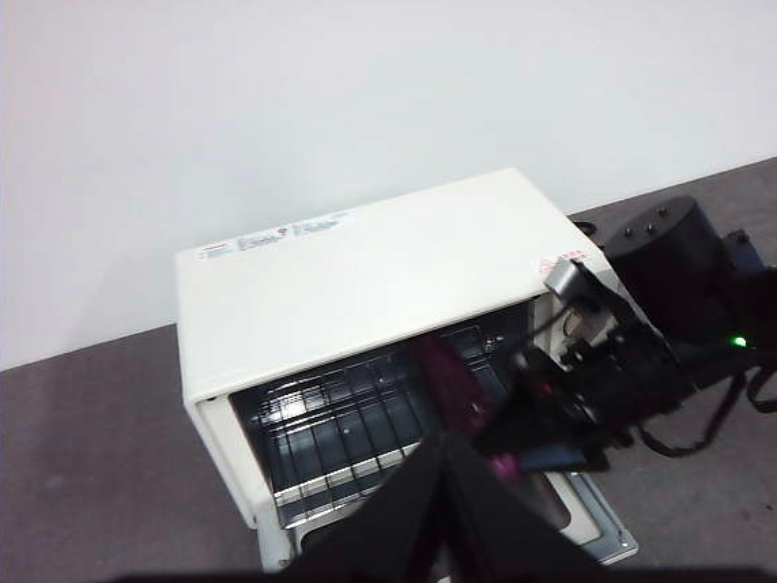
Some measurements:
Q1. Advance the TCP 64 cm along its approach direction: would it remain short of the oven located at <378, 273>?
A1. no

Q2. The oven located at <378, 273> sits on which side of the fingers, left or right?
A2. left

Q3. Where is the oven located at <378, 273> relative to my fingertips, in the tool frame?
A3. left: 5.6 cm; down: 7.2 cm; forward: 41.6 cm

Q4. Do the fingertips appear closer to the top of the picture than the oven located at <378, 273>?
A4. no

